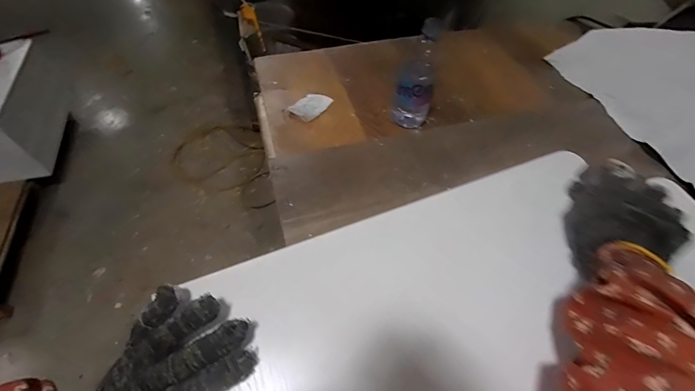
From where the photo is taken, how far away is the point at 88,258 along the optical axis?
1325mm

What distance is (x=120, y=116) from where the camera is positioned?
1655mm

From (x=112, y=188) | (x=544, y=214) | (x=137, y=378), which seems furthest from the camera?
(x=112, y=188)

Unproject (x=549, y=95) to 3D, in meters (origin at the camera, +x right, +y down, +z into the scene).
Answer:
(0.461, -0.227, 0.704)

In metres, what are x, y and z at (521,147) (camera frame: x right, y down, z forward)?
(0.337, -0.094, 0.596)

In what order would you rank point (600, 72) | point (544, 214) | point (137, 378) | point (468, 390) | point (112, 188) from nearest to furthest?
point (137, 378) < point (468, 390) < point (544, 214) < point (600, 72) < point (112, 188)

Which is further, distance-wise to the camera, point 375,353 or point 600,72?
point 600,72

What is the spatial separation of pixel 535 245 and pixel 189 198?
1.454m

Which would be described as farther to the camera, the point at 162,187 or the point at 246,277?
the point at 162,187

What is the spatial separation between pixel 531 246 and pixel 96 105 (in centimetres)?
205.4

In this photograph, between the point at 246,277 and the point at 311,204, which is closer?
the point at 246,277

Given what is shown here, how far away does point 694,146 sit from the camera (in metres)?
0.570

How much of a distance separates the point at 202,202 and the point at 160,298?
4.155 feet

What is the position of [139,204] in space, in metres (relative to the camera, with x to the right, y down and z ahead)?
(-1.008, 0.043, 1.491)

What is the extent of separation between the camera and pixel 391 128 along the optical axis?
0.602 meters

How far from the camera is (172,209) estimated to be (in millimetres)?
1413

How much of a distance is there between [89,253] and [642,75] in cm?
194.2

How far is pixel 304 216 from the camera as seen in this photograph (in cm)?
48.2

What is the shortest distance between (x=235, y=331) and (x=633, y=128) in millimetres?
825

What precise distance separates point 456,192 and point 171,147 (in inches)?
63.60

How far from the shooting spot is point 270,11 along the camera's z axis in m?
1.587

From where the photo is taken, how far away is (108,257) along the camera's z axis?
1299 millimetres

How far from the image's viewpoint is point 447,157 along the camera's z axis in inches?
21.87
